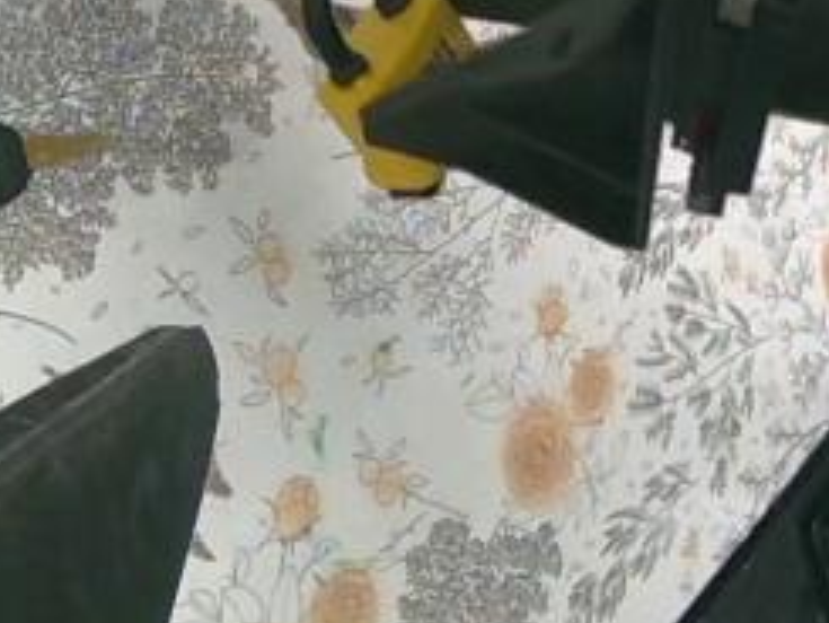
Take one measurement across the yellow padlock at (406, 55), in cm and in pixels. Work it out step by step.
Actual size ≈ 4.3 cm
Opposite edges: (324, 107), (462, 21)
Size in the image = √((462 − 324)² + (107 − 21)²) = 163 px
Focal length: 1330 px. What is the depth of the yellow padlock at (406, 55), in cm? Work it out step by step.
Depth = focal length × actual size ÷ size in the image = 1330 × 4.3 ÷ 163 = 35.1 cm
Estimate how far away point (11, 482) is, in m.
0.10
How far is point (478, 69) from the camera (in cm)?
31.3
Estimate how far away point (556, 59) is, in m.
0.29
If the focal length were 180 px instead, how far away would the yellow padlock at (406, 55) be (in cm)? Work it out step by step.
Depth = focal length × actual size ÷ size in the image = 180 × 4.3 ÷ 163 = 4.7 cm
